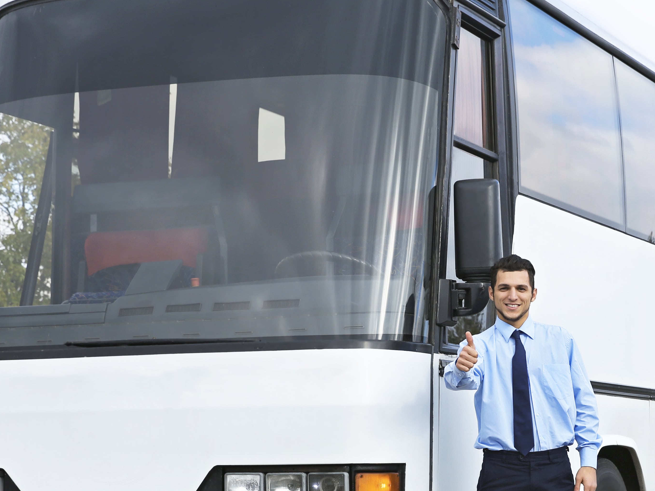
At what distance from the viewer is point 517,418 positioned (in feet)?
20.9

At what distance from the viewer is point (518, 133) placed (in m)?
7.48

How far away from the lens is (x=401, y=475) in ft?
20.1

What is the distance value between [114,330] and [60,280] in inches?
18.6

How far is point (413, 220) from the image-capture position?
6.43 m

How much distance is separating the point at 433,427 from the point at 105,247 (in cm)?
172

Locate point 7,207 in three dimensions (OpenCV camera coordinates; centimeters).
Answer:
(-152, -18, 710)

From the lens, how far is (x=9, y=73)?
7.35 metres

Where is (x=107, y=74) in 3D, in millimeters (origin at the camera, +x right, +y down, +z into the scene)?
(-1044, -812, 7109)

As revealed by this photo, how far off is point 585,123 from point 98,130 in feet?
9.70

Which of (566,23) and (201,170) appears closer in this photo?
(201,170)

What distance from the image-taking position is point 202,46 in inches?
274

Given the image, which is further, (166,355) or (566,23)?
(566,23)

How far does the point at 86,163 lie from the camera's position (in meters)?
6.99

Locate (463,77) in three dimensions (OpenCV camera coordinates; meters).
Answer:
(0.65, -0.81, 6.97)

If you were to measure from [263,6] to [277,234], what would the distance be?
1.19 meters

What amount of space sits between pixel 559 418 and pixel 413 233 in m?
1.06

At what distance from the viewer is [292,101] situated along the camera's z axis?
6638 millimetres

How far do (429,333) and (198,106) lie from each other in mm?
1518

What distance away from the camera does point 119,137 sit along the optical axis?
695 cm
